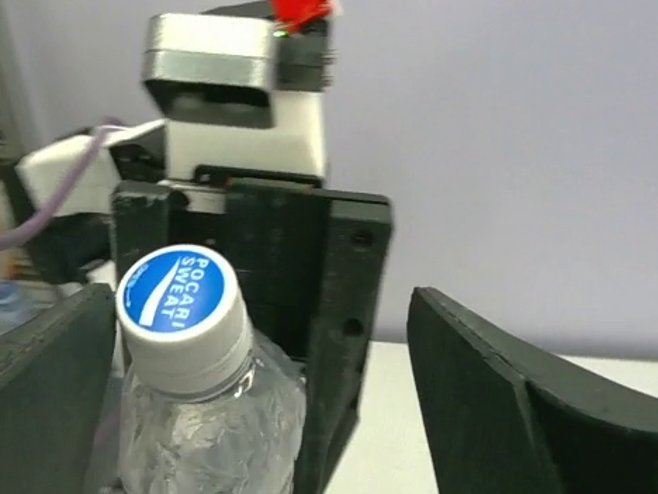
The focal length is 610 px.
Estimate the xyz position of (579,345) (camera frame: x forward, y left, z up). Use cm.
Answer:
(91.2, -35.7, -14.0)

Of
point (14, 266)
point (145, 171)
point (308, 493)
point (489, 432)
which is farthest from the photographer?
point (14, 266)

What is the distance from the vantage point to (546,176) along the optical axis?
74.0cm

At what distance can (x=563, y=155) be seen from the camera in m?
0.721

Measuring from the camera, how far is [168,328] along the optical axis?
5.31 inches

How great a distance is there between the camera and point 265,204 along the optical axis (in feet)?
0.722

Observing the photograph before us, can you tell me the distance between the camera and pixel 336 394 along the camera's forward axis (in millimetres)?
213

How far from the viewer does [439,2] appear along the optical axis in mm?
615

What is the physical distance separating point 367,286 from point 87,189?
31.0 cm

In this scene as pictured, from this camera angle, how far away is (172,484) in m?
0.168

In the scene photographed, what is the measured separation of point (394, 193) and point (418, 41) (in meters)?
0.191

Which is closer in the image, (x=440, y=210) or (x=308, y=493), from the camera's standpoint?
(x=308, y=493)

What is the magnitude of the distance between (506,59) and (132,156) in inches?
17.58

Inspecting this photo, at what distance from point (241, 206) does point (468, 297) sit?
680 mm

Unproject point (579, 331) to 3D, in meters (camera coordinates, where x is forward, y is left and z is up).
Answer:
(0.897, -0.351, -0.118)

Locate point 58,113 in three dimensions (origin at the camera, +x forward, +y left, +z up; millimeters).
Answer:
(706, 328, 162)

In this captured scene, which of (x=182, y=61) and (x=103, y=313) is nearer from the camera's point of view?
(x=103, y=313)

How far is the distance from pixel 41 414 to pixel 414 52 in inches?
24.09

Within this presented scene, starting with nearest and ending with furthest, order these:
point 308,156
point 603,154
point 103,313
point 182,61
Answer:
point 103,313, point 182,61, point 308,156, point 603,154

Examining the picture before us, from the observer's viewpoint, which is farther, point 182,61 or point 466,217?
point 466,217

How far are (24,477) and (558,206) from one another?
75.3 centimetres

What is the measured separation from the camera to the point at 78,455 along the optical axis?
0.119 metres

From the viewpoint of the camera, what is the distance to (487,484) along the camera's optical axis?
10.2 centimetres
